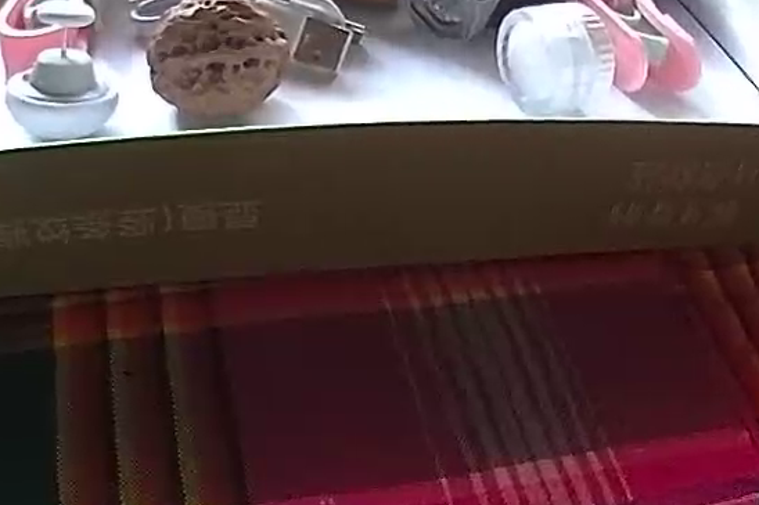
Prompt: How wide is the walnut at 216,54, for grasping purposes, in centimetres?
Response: That'd be about 2.9 centimetres.

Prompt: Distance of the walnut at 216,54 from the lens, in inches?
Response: About 7.0 inches.

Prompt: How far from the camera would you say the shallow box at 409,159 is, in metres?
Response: I'd say 0.146 metres.

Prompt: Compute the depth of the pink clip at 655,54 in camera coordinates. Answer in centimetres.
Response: Its depth is about 21.0 centimetres.

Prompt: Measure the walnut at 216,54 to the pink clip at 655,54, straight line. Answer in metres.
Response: Looks like 0.124 metres.

